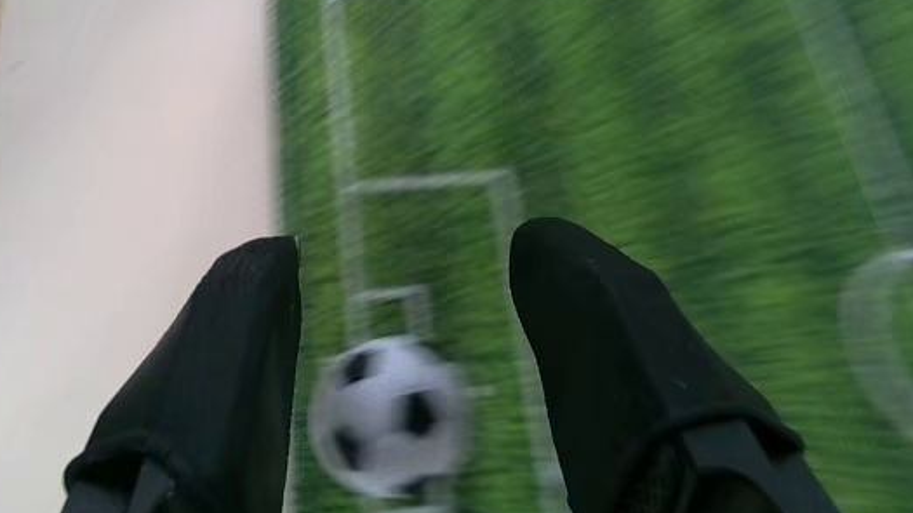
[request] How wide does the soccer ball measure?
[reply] 2.6 cm
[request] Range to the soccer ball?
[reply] 11.1 cm
